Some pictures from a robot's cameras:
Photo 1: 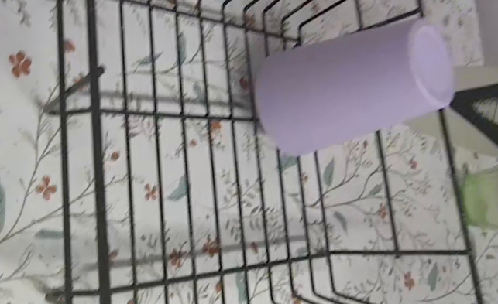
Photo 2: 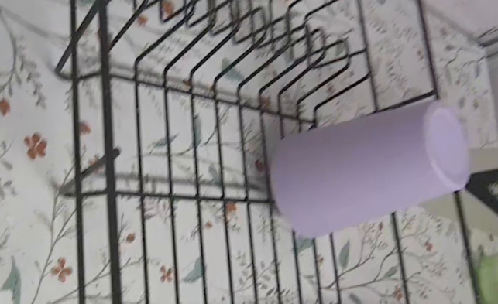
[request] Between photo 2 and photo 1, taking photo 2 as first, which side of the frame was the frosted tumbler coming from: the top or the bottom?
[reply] the bottom
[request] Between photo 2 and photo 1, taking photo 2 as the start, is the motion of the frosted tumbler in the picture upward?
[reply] yes
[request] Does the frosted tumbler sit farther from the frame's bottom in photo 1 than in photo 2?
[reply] yes
